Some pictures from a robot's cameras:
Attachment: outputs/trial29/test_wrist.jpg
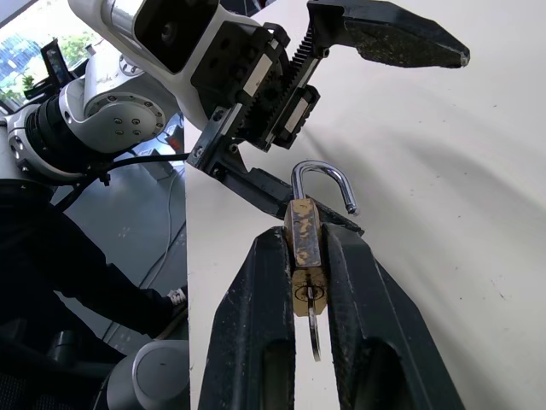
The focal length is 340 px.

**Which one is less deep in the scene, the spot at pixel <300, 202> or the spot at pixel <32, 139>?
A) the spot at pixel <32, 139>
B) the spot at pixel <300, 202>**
B

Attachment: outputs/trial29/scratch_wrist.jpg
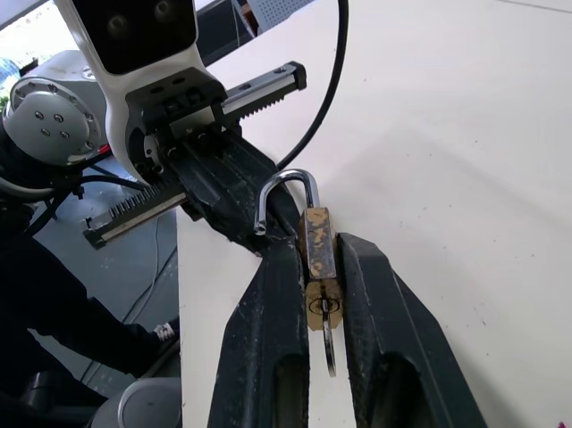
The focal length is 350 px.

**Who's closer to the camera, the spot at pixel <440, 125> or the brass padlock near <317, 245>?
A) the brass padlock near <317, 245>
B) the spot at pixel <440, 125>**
A

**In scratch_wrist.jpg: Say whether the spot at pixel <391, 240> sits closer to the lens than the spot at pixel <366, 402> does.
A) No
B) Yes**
A

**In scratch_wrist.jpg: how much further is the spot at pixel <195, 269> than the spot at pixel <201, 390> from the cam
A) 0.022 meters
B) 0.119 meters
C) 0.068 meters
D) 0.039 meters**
C

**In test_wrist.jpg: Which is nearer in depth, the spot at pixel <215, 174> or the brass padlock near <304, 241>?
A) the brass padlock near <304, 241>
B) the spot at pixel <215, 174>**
A

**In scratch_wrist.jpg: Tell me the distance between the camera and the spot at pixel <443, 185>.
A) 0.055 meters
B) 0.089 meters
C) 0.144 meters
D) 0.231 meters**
D

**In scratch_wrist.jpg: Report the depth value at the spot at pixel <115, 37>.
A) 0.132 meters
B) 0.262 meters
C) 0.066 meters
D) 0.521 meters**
A

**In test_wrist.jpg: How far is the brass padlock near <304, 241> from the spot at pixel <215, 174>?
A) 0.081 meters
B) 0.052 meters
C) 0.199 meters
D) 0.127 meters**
A

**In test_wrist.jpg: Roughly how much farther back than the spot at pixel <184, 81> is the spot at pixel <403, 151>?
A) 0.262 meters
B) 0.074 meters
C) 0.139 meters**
B

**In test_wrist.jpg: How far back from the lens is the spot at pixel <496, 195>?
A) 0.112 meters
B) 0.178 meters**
B

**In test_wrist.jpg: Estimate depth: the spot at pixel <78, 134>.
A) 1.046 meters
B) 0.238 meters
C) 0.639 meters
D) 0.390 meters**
B

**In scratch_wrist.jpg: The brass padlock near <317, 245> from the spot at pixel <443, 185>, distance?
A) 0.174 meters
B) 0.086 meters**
A

